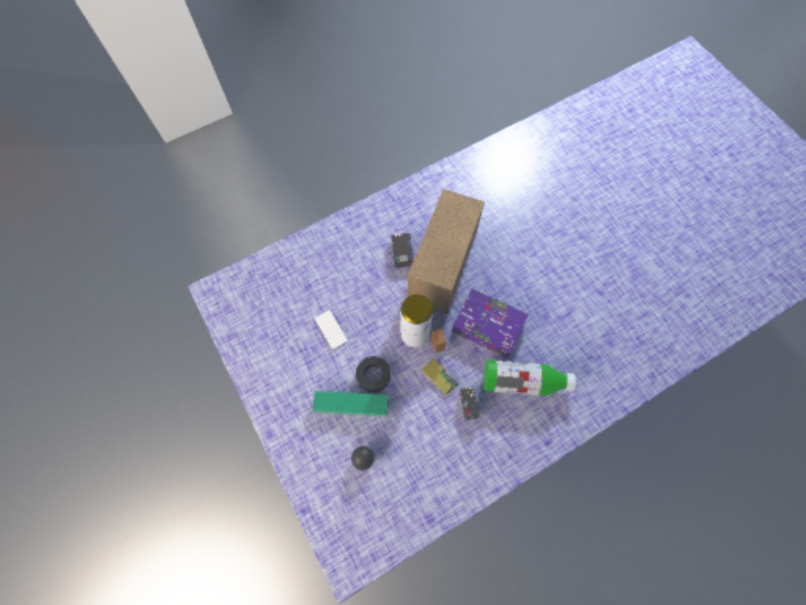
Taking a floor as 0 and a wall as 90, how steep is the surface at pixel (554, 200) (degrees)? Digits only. 0
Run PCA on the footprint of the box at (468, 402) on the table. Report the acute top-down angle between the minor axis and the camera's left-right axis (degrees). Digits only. 9
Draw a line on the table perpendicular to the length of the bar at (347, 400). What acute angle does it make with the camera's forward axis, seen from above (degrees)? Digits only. 3
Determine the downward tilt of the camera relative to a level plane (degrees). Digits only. 68
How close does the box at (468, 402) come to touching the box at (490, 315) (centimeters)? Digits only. 8.3
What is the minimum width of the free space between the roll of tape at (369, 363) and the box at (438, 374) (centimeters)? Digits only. 5.6
